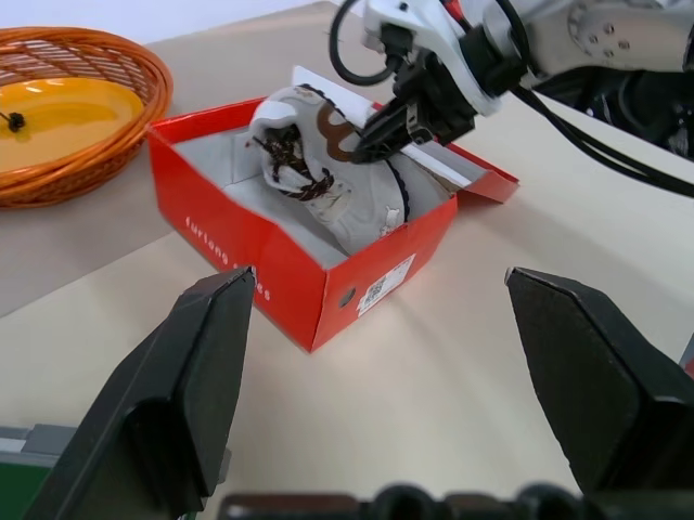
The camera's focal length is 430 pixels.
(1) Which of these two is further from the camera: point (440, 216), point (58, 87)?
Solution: point (58, 87)
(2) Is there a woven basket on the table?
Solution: Yes, there is.
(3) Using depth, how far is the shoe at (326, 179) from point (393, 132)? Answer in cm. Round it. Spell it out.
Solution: seven centimetres
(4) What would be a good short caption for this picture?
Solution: Robot arm handling a shoe in its box
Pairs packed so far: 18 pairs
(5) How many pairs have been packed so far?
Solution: 18 pairs
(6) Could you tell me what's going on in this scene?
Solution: A robot arm is reaching over a pale table toward a white shoe in an open red box. A woven basket holding something yellow sits to the left. Dark gripper jaws frame the lower part of the view.
